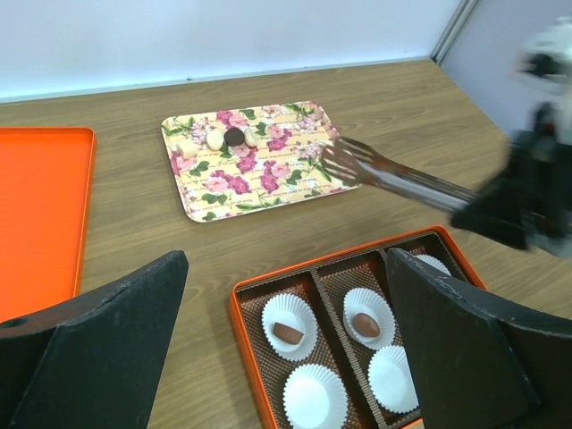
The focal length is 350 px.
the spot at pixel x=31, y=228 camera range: 432 mm.
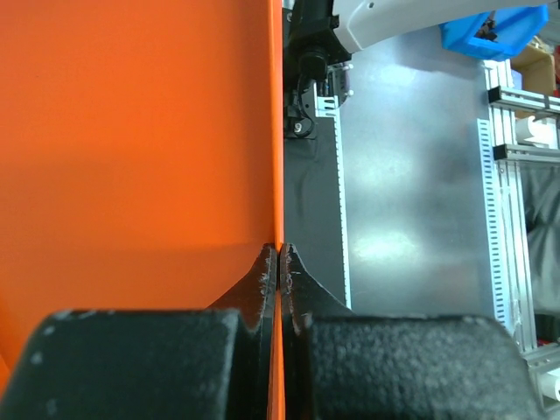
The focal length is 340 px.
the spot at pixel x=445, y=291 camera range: 617 mm.
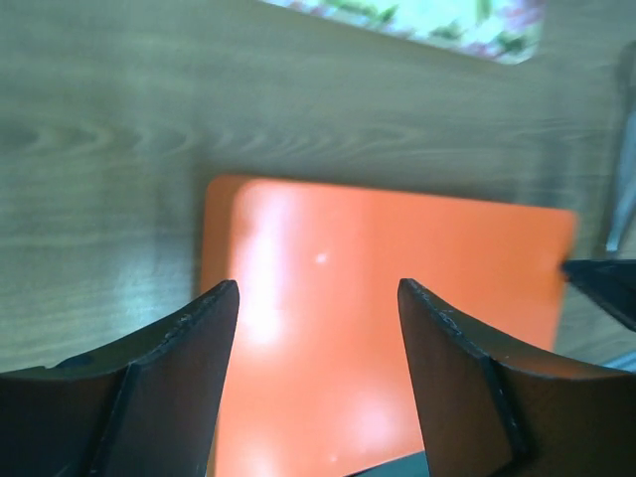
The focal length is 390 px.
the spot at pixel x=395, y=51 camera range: 309 mm.
